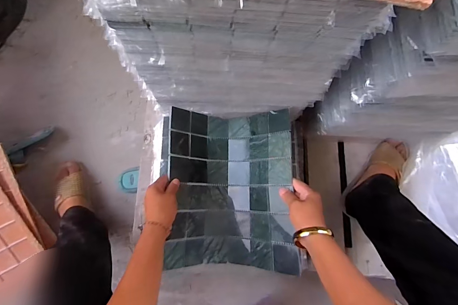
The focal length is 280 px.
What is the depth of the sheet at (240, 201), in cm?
56.8
